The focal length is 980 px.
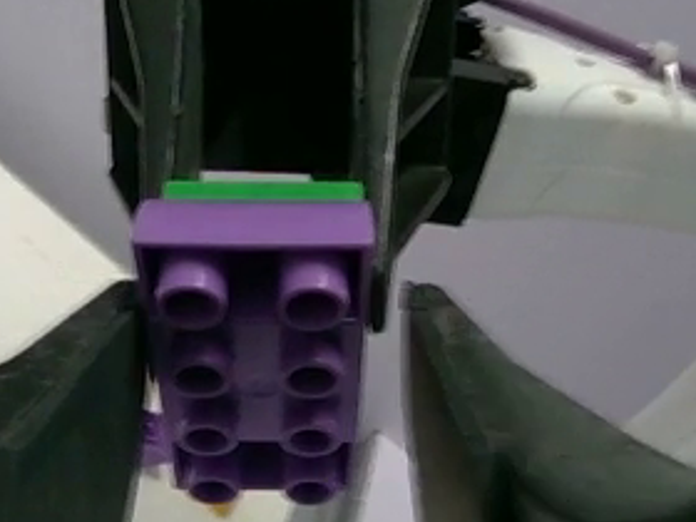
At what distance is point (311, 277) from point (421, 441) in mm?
24

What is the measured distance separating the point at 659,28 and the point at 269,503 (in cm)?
42.4

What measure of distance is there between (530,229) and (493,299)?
0.066 m

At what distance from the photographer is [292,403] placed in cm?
14.9

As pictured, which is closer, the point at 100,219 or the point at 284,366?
the point at 284,366

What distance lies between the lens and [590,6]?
0.674 metres

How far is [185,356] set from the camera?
13.5cm

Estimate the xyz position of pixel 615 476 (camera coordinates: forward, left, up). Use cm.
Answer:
(7.7, -2.0, -1.6)

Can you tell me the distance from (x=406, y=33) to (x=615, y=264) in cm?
62.1

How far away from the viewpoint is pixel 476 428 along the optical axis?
0.090m

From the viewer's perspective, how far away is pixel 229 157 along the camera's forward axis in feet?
0.775

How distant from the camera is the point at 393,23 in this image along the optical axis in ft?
0.598

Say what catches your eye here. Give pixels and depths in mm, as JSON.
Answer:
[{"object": "purple plastic brick", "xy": [259, 366], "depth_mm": 142}]

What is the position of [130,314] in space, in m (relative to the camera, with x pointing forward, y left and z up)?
(0.130, 0.029, -0.007)

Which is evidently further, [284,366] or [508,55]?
[508,55]

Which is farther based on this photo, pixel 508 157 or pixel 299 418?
pixel 508 157

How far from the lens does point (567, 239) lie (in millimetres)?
767

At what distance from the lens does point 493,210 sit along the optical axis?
13.74 inches
